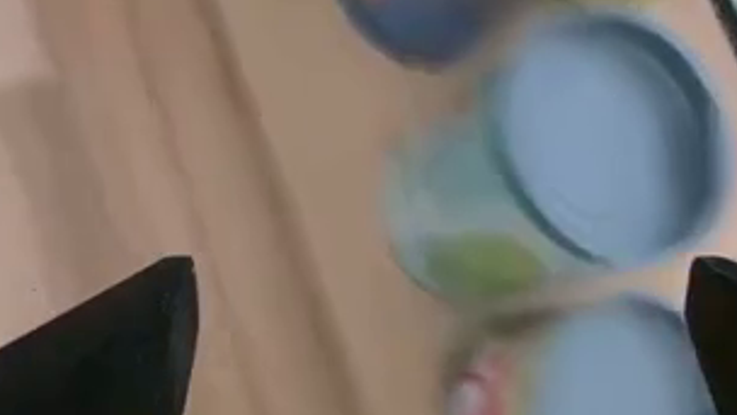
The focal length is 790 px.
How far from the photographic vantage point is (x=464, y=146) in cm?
19.9

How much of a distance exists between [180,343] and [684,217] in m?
0.130

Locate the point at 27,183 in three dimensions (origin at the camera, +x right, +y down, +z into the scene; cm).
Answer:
(-11.2, -0.8, 25.9)

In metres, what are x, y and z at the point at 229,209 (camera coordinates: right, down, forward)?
(-0.049, 0.000, 0.279)

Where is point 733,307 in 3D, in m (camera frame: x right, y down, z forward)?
(0.044, 0.012, 0.095)

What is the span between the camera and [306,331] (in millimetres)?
278

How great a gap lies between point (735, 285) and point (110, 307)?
0.073 metres

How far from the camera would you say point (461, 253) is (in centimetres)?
21.5

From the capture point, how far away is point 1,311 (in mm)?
248

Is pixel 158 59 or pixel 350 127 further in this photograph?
pixel 158 59

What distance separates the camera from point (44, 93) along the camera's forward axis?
26.7 cm

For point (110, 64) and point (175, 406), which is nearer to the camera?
point (175, 406)

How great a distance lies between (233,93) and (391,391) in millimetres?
123

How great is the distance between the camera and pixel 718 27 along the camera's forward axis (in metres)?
0.312

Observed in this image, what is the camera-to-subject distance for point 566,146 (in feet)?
0.585

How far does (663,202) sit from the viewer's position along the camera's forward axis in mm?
184

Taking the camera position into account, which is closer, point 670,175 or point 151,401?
point 151,401

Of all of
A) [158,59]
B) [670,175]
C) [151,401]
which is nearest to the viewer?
[151,401]

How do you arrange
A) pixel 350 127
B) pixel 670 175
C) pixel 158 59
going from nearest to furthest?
pixel 670 175, pixel 350 127, pixel 158 59

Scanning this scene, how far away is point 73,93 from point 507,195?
165 millimetres

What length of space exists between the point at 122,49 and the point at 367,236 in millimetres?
114

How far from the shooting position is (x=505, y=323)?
254 millimetres

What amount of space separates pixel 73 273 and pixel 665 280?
202 mm
